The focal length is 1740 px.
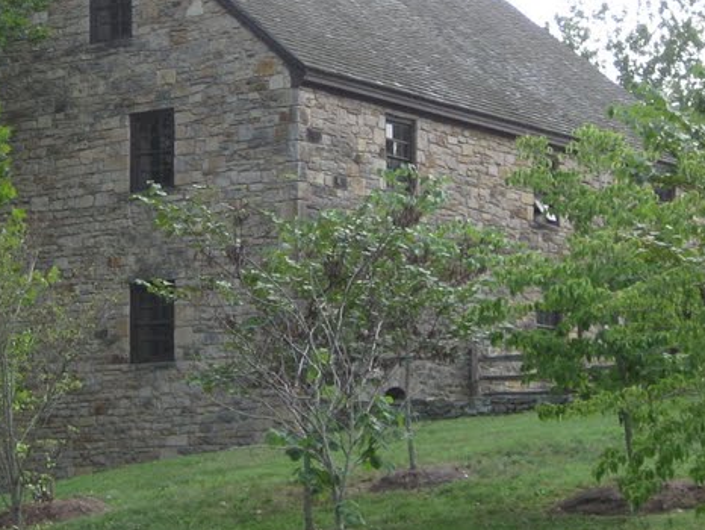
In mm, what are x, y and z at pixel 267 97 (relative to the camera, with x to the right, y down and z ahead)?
(-1226, -2398, 24914)

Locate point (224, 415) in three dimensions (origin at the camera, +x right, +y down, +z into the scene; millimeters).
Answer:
(-1838, 2164, 24960)

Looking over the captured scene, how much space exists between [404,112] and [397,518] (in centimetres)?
1044

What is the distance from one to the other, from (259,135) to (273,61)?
1.09m

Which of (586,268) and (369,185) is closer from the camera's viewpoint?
(586,268)

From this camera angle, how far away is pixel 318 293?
13149 mm

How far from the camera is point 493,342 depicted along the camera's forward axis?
16.0 m

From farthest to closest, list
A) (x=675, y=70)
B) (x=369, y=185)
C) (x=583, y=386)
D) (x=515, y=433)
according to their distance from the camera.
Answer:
1. (x=675, y=70)
2. (x=369, y=185)
3. (x=515, y=433)
4. (x=583, y=386)

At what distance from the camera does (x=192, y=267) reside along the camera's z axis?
25095 millimetres

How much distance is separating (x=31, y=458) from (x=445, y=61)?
957cm

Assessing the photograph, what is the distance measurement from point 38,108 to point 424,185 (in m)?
13.2

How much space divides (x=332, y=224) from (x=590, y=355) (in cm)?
295

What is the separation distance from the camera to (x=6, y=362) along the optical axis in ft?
59.2

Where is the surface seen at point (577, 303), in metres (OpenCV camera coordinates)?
(1.87, 0.32, 14.62)

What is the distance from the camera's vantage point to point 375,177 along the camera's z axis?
84.2 feet

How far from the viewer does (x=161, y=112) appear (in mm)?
26100

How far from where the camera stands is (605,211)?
14309 mm

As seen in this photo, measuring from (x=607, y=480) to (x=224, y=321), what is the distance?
201 inches

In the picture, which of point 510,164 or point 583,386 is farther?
point 510,164

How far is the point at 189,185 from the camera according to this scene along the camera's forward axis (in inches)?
1002

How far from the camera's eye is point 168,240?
2524 centimetres

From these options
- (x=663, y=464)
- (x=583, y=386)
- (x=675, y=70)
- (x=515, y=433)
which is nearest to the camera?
(x=663, y=464)

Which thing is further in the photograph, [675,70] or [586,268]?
[675,70]
